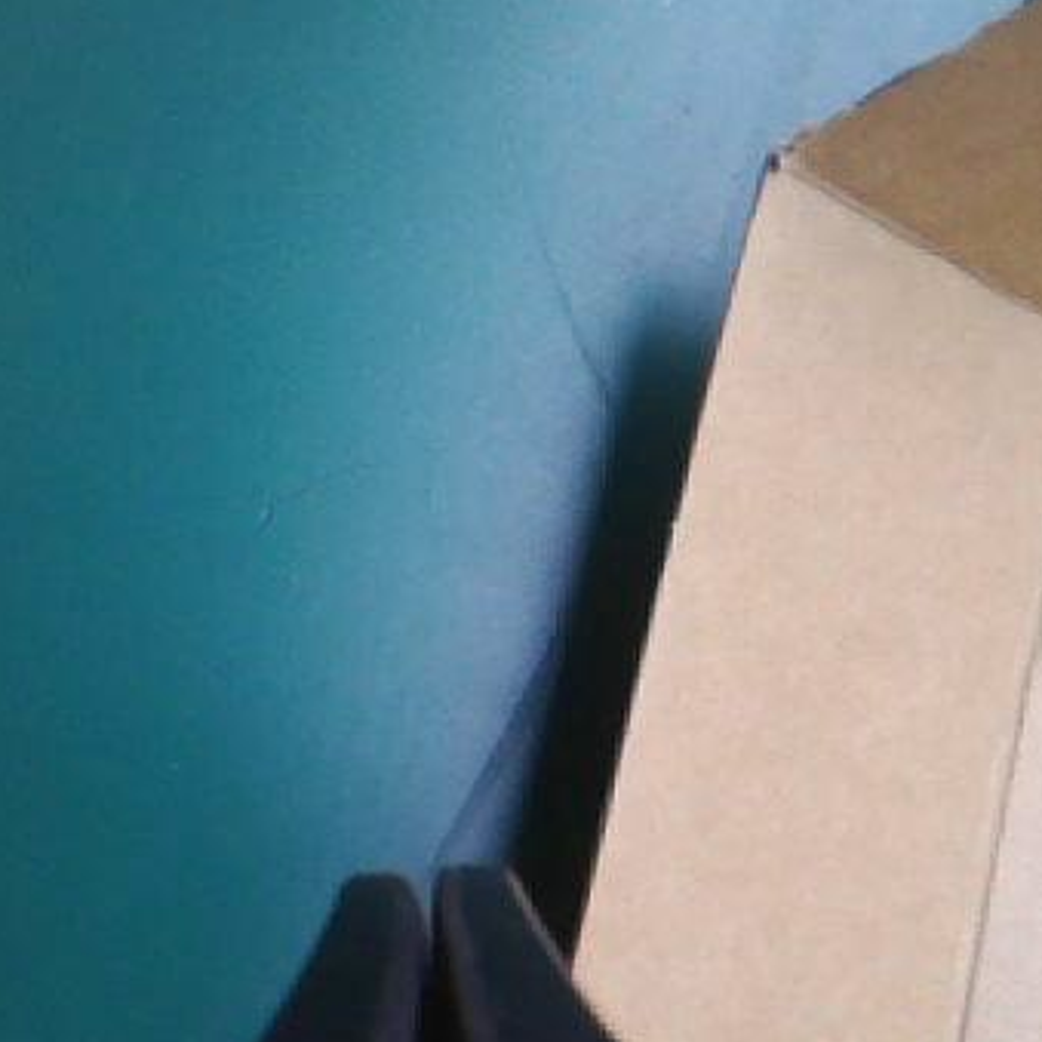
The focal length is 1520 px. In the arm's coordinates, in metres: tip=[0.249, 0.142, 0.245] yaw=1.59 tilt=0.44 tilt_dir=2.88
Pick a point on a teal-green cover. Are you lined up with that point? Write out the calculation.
Teal-green cover: at (167, 305)
Going straight down, the gripper lands at: (309, 809)
Error right in the picture ≈ -0.025 m
Error up in the picture ≈ 0.099 m
Picture right, in the arm's axes = (cos(yaw), sin(yaw)) = (cos(1.59), sin(1.59)) = (-0.019, 1.000)
Picture up, in the arm's axes = (-sin(yaw), cos(yaw)) = (-1.000, -0.019)
Move = error right × picture right + error up × picture up = -0.025 × (-0.019, 1.000) + 0.099 × (-1.000, -0.019) = (-0.099, -0.027) m
New position = tip + move = (0.249, 0.142) + (-0.099, -0.027) = (0.150, 0.115) m
Distance to move = √((-0.099)² + (-0.027)²) = 0.103 m
Lined up (within 0.02 m)? 0.103 ≥ 0.02, so no
